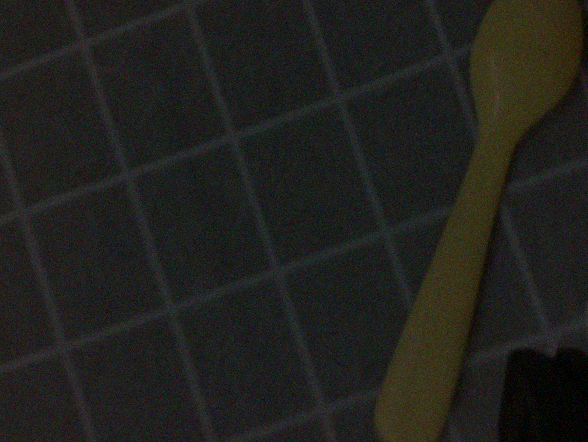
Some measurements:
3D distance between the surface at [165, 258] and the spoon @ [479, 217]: 0.114 metres
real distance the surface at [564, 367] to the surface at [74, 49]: 0.204 metres
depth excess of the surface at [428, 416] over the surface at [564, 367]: 0.107 metres
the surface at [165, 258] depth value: 0.226 metres
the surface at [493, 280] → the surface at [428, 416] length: 0.054 metres
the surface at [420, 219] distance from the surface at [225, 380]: 0.090 metres
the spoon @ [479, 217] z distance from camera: 0.220 metres
